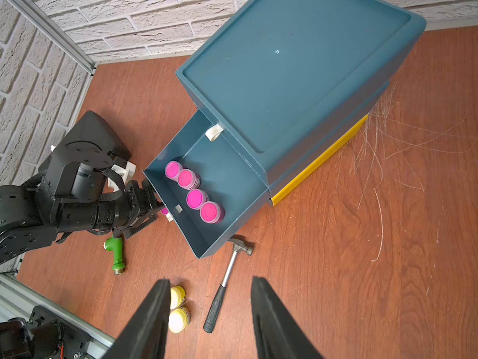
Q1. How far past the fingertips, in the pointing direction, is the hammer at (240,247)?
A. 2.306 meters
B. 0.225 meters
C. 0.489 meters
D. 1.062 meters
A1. B

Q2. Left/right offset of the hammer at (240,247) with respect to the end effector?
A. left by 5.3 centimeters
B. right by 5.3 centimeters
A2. B

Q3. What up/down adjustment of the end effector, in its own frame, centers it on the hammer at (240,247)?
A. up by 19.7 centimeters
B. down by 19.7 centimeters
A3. B

